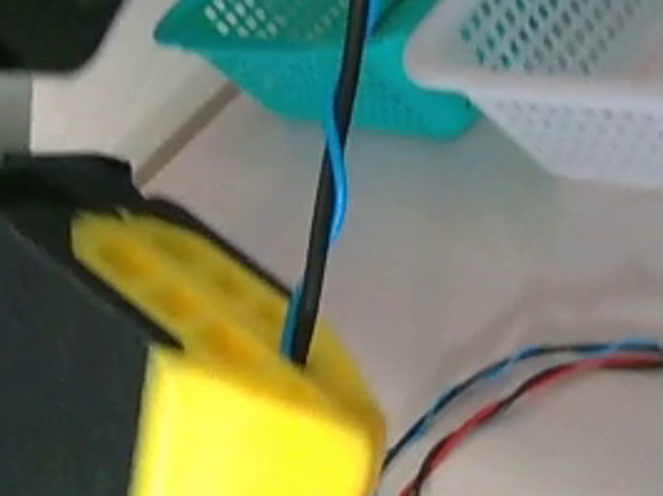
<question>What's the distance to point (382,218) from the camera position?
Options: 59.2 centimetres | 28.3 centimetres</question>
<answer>59.2 centimetres</answer>
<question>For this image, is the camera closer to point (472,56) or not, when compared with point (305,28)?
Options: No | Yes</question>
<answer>Yes</answer>
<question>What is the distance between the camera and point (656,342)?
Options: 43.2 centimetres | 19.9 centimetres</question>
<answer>43.2 centimetres</answer>
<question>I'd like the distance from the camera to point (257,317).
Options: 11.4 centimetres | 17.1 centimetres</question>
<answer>17.1 centimetres</answer>
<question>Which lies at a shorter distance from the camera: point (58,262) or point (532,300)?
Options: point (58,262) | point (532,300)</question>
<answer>point (58,262)</answer>
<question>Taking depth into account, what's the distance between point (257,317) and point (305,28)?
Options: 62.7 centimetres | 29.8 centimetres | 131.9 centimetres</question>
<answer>62.7 centimetres</answer>
